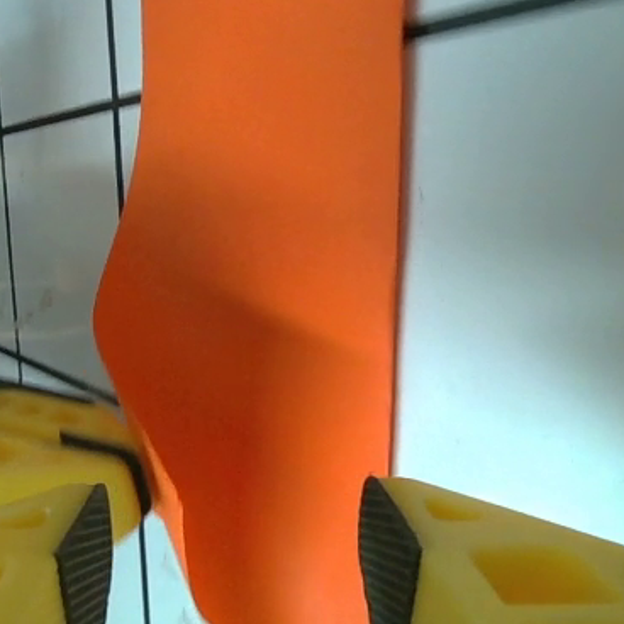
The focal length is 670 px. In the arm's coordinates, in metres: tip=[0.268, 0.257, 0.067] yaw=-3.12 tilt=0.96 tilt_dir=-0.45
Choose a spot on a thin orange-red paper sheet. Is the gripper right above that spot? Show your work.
Thin orange-red paper sheet: at (246, 311)
Spot straight below the gripper: (463, 430)
Offset right in the picture ≈ -0.062 m
Offset up in the picture ≈ 0.017 m
Picture right, in the arm's axes = (cos(yaw), sin(yaw)) = (cos(-3.12), sin(-3.12)) = (-1.000, -0.022)
Picture up, in the arm's axes = (-sin(yaw), cos(yaw)) = (0.022, -1.000)
Move = offset right × picture right + offset up × picture up = -0.062 × (-1.000, -0.022) + 0.017 × (0.022, -1.000) = (0.062, -0.016) m
Target = tip + move = (0.268, 0.257) + (0.062, -0.016) = (0.330, 0.241) m
Distance to move = √(0.062² + (-0.016)²) = 0.064 m
Lined up (within 0.02 m)? 0.064 ≥ 0.02, so no
